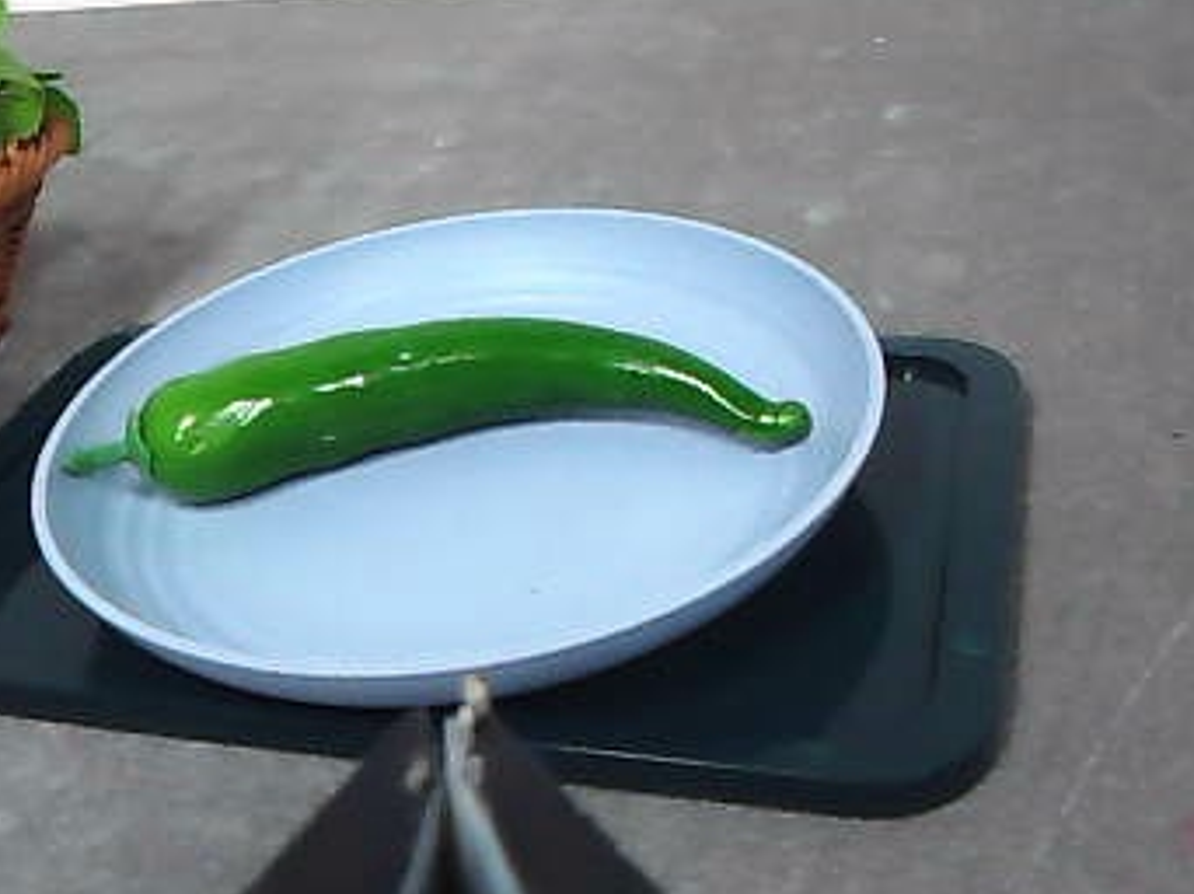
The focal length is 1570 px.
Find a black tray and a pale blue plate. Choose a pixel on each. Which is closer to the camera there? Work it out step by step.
Black tray: at (850, 689), depth ~ 30.1 cm
Pale blue plate: at (525, 557), depth ~ 35.1 cm
Compare the depths: 30.1 < 35.1
Closer: black tray
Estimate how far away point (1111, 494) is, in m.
0.346
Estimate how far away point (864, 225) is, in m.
0.476
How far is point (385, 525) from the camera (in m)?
0.370
